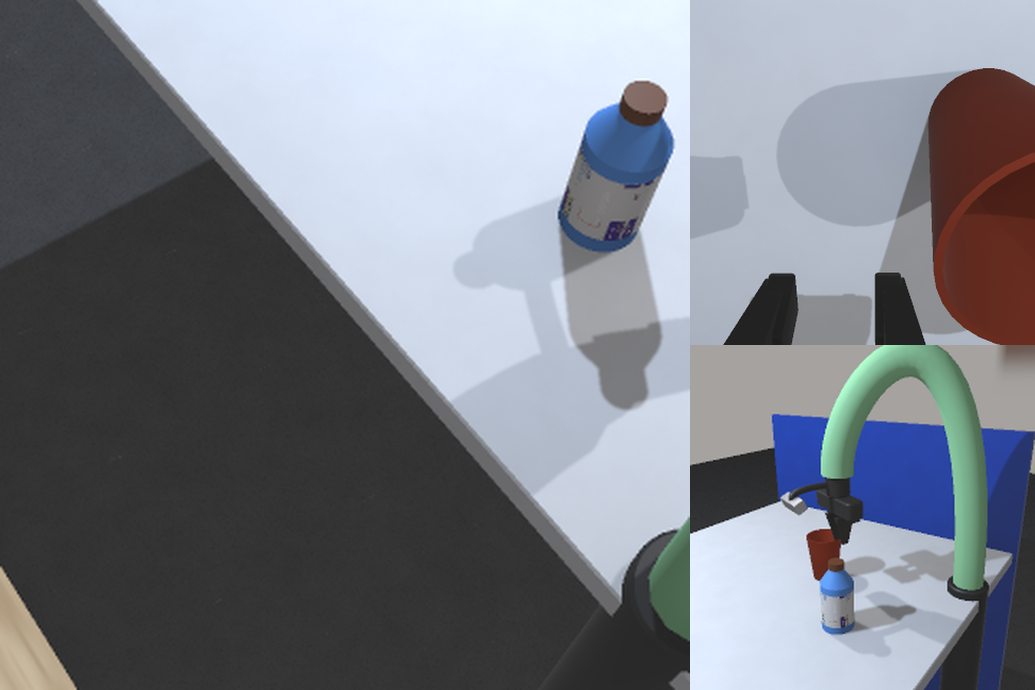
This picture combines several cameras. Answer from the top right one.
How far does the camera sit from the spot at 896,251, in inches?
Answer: 10.6
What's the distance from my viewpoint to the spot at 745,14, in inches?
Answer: 7.8
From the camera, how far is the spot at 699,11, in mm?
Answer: 196
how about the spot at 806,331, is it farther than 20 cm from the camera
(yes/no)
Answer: Yes.
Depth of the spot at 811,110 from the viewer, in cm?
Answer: 22.2
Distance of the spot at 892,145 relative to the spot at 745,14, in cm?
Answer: 9.9
